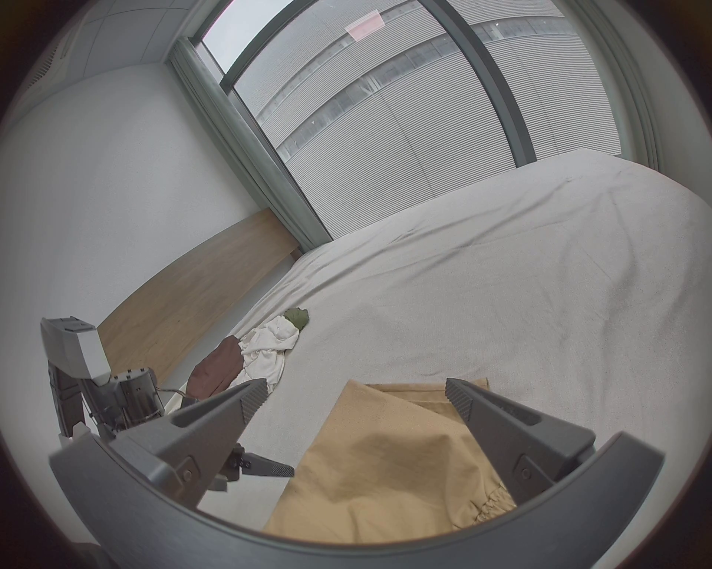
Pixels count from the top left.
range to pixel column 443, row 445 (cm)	12.3
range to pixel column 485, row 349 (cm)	21.1
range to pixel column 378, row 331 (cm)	35.8
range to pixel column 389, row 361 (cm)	28.7
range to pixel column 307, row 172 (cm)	122.1
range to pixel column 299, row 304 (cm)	68.6
